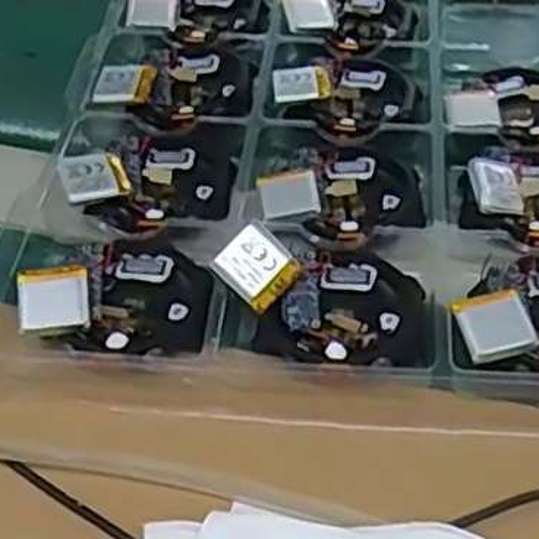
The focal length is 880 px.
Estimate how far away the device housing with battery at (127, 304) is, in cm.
28.9
